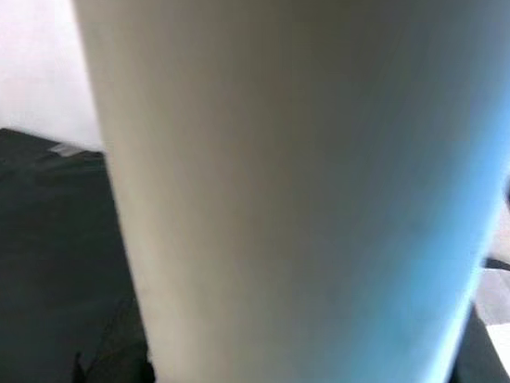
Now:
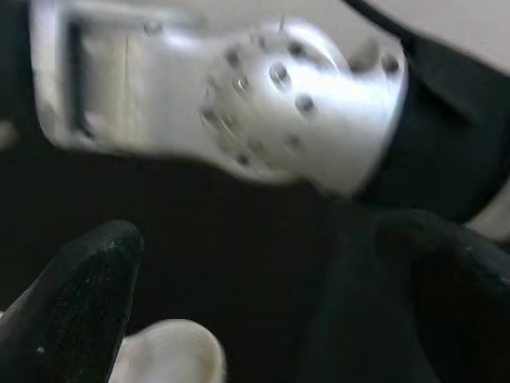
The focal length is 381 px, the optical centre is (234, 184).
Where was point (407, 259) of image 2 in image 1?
on the gripper
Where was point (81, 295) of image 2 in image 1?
on the gripper
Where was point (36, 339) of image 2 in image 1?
on the gripper
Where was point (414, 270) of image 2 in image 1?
on the gripper
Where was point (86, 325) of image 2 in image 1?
on the gripper
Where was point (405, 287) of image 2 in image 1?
on the gripper
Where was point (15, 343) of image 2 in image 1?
on the gripper
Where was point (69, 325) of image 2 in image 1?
on the gripper
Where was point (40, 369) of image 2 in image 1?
on the gripper
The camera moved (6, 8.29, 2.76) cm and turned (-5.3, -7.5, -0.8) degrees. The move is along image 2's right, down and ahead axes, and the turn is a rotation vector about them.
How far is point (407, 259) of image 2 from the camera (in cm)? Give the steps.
In image 1: it moves with the camera, so can't triangulate
Depth ≈ 8.7 cm
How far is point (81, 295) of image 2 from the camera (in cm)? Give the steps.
In image 1: it moves with the camera, so can't triangulate
Depth ≈ 6.9 cm
